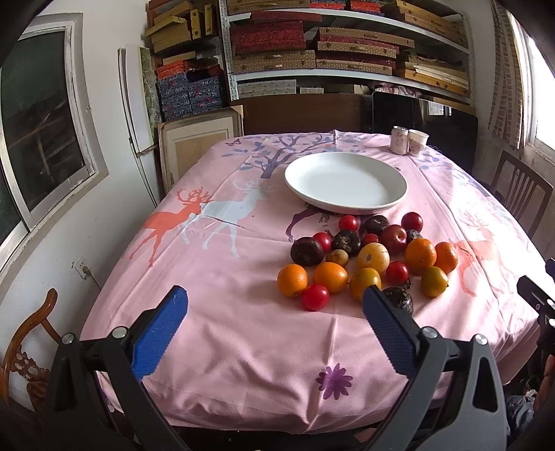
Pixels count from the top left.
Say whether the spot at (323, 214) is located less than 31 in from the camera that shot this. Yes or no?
Yes
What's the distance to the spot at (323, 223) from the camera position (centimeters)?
34 cm
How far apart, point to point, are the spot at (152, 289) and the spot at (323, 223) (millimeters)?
276 mm
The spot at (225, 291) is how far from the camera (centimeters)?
25 cm
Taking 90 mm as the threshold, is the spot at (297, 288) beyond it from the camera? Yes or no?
Yes
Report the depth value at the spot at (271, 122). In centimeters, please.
130 cm
